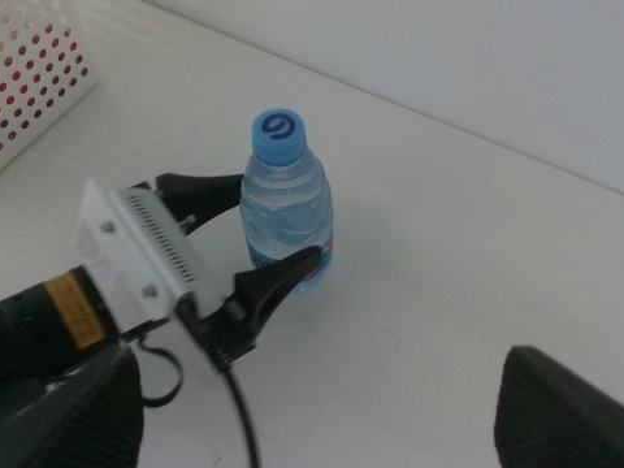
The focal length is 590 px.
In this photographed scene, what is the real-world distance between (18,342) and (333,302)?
229mm

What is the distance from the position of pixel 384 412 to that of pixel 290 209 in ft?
0.516

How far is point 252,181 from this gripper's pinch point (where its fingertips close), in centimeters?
24.6

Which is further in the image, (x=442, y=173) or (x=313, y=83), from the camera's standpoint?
(x=313, y=83)

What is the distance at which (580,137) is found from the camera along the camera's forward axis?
18.93 inches

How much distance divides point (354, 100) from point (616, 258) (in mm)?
259

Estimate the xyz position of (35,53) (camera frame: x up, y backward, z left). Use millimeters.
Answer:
(152, -485, 233)

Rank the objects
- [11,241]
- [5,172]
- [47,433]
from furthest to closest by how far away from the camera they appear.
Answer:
[5,172]
[11,241]
[47,433]

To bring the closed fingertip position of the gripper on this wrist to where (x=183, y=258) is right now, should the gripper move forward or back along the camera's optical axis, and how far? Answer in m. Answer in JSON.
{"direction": "forward", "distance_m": 0.171}

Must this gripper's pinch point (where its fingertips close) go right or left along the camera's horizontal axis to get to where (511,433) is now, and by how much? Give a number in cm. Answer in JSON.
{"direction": "right", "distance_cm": 3.7}

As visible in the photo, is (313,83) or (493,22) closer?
(493,22)

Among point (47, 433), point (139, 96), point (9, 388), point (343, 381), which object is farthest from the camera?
point (139, 96)

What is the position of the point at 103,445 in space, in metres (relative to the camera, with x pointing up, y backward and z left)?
(-0.035, -0.097, 0.035)

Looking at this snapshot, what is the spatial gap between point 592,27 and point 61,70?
42.8 cm

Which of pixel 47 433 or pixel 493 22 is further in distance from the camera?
pixel 493 22

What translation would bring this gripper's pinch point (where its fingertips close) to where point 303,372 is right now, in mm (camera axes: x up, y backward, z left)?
(-66, -301, 7)

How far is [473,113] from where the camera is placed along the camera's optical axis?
51.8cm

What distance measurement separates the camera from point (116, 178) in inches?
20.07

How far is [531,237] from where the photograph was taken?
0.482m

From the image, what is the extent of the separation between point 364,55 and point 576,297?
26.7cm

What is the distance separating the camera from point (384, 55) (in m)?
0.518

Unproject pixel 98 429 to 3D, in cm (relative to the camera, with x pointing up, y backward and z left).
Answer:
(-3.2, -9.4, 3.5)

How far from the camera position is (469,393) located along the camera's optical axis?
41.5cm

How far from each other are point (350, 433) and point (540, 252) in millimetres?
209

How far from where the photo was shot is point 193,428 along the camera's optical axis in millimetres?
397

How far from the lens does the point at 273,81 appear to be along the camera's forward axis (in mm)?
572

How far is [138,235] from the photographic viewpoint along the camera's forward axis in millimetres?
282
